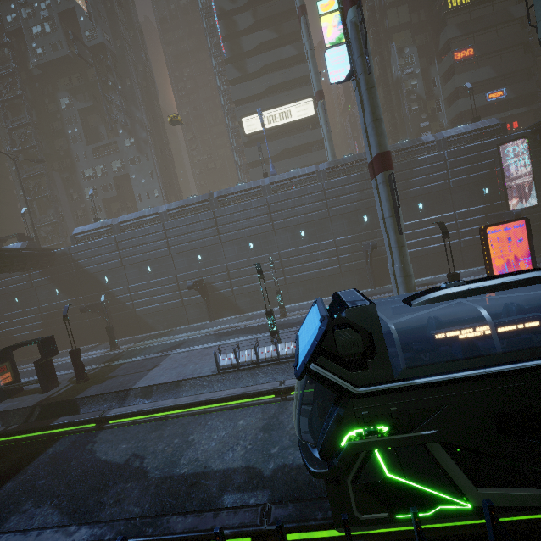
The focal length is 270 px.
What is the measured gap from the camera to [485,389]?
4.90 metres

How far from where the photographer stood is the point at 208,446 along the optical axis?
1120 cm

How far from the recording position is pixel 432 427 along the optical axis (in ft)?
16.5

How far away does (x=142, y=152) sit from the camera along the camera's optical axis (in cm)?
4436

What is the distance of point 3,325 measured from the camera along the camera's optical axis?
33691 millimetres

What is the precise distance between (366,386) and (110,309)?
34.0 m

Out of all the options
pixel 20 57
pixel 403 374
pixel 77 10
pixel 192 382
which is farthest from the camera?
pixel 20 57

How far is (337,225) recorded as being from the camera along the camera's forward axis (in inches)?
1123

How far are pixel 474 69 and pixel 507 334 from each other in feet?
142

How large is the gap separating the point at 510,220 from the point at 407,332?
518 inches

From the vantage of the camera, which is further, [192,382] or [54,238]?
[54,238]

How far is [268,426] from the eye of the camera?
11.6 m

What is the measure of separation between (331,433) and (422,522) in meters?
2.92

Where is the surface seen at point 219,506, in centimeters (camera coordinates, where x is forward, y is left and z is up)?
(832, 158, -724)

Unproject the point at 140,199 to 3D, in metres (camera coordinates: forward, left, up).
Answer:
(45.30, 21.77, 11.82)

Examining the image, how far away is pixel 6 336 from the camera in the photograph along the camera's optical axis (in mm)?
33910

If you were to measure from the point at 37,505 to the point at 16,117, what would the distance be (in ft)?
187

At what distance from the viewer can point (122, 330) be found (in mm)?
32266

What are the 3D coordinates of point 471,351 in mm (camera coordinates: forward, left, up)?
(5640, -4161, -1682)

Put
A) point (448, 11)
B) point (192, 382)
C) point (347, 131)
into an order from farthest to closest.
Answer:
point (347, 131), point (448, 11), point (192, 382)

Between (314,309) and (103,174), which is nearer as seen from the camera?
(314,309)

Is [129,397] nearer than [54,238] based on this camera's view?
Yes

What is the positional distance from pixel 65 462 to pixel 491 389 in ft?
54.4
